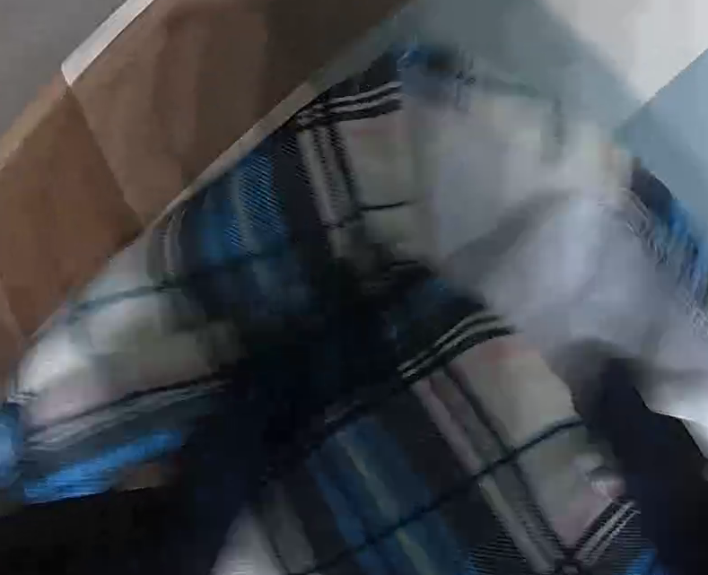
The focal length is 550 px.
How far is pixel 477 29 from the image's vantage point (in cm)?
12.4

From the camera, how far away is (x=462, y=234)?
0.371 ft

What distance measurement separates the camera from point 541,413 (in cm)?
10.1

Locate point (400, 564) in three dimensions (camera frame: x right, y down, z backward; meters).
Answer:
(0.007, 0.055, -0.100)

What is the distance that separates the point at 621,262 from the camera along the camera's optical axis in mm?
107

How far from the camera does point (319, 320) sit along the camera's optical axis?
117mm

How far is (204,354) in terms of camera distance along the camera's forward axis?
11.6 centimetres

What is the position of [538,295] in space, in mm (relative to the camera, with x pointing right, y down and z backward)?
(37, 2, -109)

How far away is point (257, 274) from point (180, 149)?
5.1cm

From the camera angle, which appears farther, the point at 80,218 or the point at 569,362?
the point at 80,218

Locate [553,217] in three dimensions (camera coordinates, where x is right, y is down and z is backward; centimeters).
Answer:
(4.1, -1.4, -10.8)

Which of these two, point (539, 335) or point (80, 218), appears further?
point (80, 218)

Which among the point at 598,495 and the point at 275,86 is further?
the point at 275,86

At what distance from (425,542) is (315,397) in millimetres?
37

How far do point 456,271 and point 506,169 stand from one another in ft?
0.08

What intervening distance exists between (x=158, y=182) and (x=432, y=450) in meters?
0.10

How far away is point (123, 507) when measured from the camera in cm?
7.3

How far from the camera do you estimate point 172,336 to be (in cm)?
11.8

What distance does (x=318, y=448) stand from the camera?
0.359 feet

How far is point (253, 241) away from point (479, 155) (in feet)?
0.17

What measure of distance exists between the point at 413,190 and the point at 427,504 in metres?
0.07
